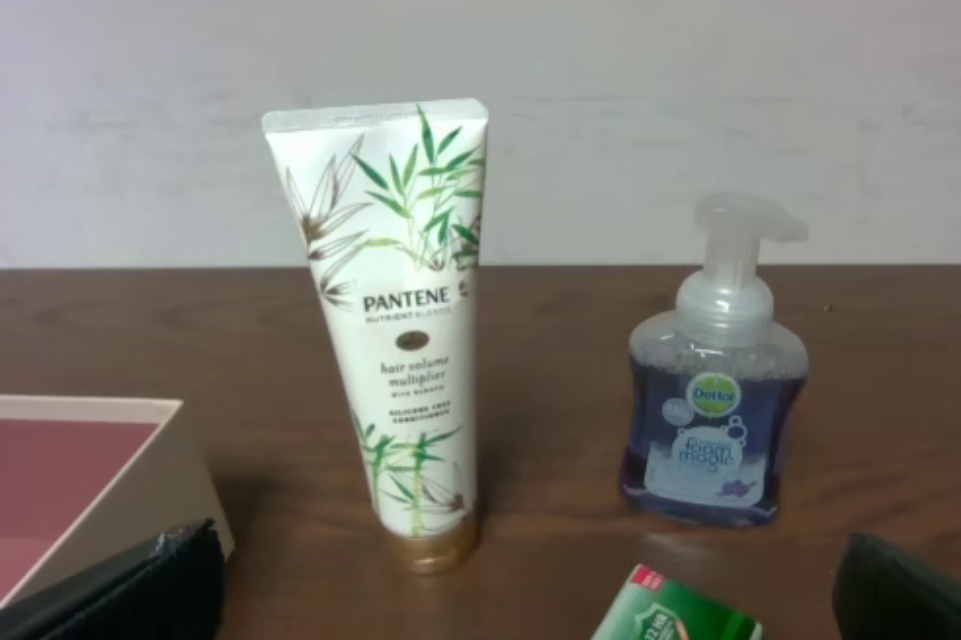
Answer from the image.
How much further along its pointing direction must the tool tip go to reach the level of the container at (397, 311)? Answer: About 6.1 inches.
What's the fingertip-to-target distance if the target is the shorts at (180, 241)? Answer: I can't see the shorts here.
